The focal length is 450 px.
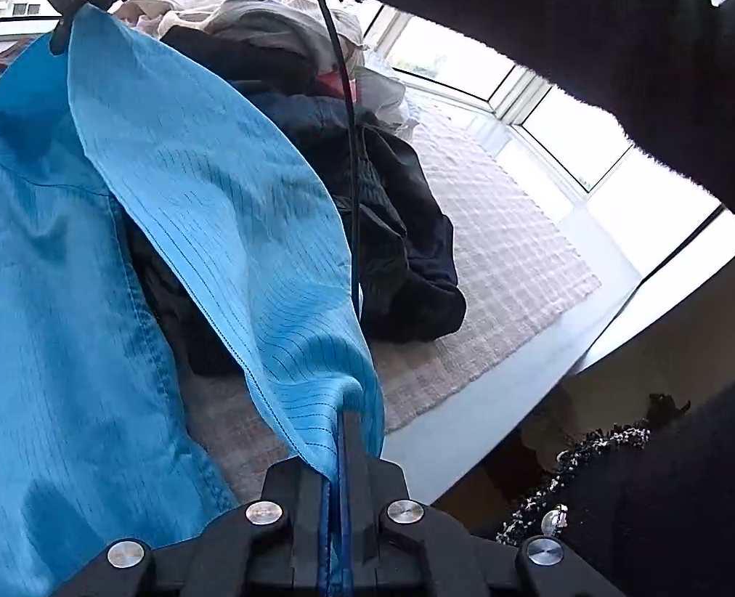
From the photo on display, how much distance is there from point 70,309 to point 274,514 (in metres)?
0.273

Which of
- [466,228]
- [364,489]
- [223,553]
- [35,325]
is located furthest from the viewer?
[466,228]

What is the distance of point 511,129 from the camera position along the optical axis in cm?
149.8

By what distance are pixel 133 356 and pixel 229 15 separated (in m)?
0.341

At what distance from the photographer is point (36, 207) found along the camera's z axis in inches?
11.73

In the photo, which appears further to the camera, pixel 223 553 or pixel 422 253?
pixel 422 253

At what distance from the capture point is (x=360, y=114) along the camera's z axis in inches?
17.39

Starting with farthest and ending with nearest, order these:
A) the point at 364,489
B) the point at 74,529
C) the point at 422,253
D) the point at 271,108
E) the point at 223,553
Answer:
the point at 422,253
the point at 271,108
the point at 74,529
the point at 364,489
the point at 223,553

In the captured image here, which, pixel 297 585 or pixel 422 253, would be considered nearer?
pixel 297 585

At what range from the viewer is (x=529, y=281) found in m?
0.740

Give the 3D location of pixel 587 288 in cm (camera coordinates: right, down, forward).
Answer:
(47.6, -2.1, 88.5)

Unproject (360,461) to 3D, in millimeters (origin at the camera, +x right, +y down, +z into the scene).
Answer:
(-1, 39, 103)

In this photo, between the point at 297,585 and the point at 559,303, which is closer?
the point at 297,585

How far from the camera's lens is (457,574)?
6.7 centimetres

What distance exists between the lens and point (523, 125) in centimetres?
148.1

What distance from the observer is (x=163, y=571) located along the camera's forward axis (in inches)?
2.64

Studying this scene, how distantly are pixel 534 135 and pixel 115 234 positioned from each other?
150.5 cm

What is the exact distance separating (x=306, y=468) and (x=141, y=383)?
0.705ft

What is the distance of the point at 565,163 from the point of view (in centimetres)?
141.9

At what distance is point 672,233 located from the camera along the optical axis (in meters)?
1.198

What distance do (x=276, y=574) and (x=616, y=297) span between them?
1099 millimetres

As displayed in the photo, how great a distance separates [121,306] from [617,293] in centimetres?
107.5

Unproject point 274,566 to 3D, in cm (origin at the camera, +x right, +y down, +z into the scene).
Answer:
(-1.7, 5.2, 7.4)
